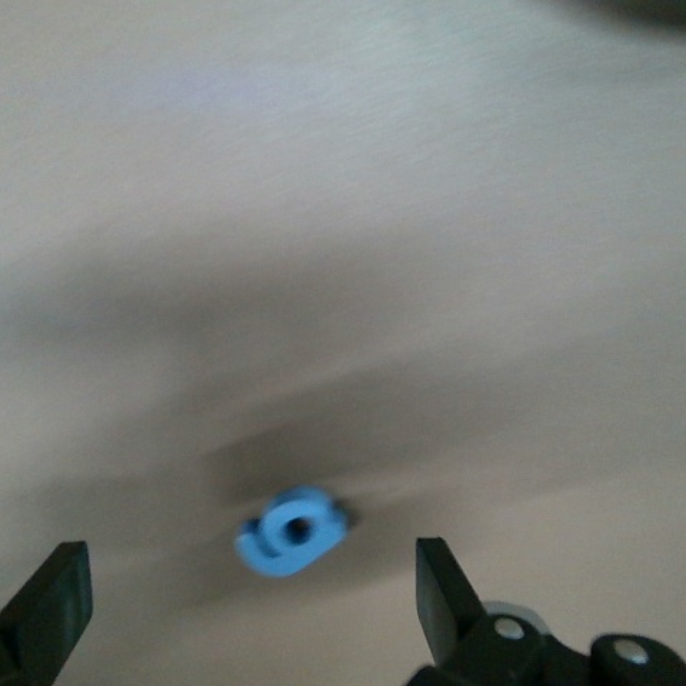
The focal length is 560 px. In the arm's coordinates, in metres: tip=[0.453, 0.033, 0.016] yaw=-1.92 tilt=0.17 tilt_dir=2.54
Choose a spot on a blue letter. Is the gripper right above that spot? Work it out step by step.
Blue letter: pixel (290, 530)
Where the gripper would land: (259, 508)
Offset right in the picture: about 0.010 m
Offset up in the picture: about -0.008 m
Picture right, in the arm's axes = (cos(yaw), sin(yaw)) = (cos(-1.92), sin(-1.92)) = (-0.342, -0.940)
Picture up, in the arm's axes = (-sin(yaw), cos(yaw)) = (0.940, -0.342)
Move = offset right * picture right + offset up * picture up = 0.010 * (-0.342, -0.940) + (-0.008) * (0.940, -0.342) = (-0.011, -0.007) m
Goal = tip + move = (0.453, 0.033) + (-0.011, -0.007) = (0.442, 0.026) m
Distance to move = sqrt((-0.011)^2 + (-0.007)^2) = 0.013 m
Lined up (within 0.02 m)? 0.013 < 0.02, so yes
